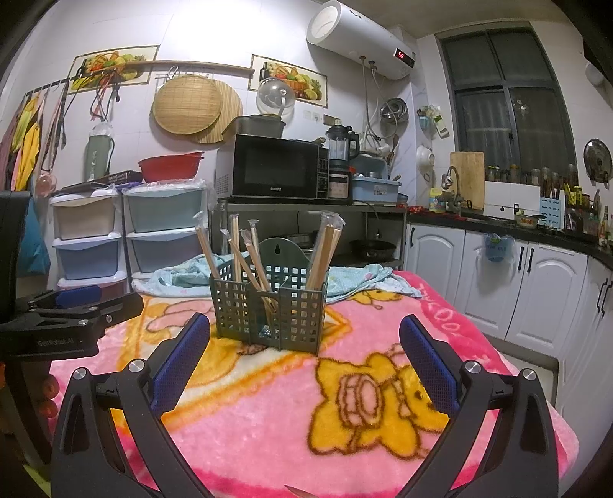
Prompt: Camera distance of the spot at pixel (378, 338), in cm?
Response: 37.3 cm

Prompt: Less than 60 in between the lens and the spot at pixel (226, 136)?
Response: Yes

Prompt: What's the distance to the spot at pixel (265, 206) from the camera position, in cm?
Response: 92.3 cm

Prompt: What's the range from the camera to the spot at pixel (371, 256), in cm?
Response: 142.0 cm

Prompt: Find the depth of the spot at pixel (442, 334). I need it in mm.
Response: 360 mm

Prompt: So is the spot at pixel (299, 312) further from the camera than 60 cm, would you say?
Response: No

